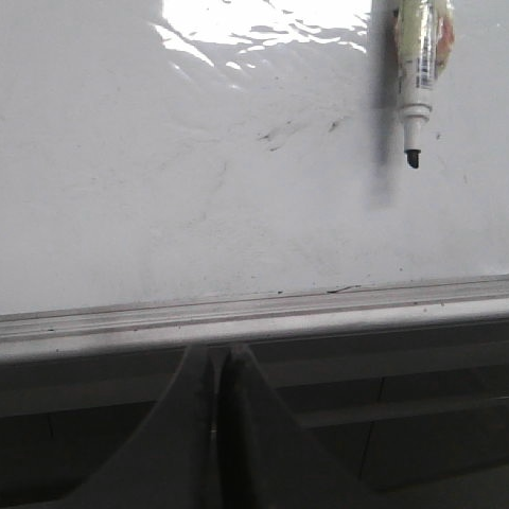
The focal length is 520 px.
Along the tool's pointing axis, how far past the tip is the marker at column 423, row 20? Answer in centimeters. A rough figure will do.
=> 15 cm
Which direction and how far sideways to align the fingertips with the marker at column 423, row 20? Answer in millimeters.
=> 92 mm to the right
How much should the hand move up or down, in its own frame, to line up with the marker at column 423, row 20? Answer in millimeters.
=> 78 mm up
